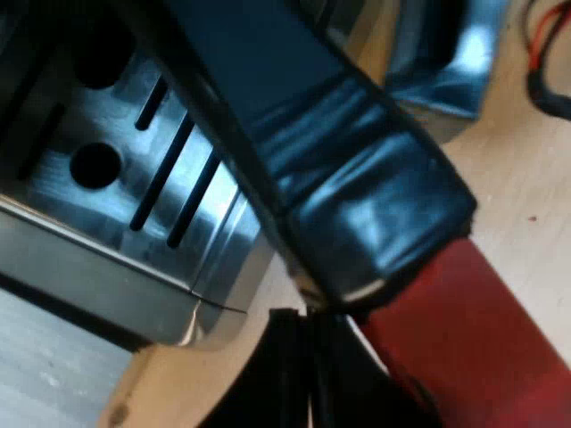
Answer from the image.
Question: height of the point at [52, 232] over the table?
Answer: about 5.6 centimetres

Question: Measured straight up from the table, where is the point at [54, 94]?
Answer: about 5.5 centimetres

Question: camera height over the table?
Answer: about 26.5 centimetres

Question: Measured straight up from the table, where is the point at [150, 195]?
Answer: about 5.4 centimetres

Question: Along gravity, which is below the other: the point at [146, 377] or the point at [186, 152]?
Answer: the point at [146, 377]

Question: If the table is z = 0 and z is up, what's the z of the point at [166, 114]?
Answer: about 5.5 centimetres

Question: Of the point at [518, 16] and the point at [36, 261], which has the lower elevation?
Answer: the point at [518, 16]

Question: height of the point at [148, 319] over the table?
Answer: about 5.4 centimetres

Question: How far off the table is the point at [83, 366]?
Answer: about 5.1 centimetres

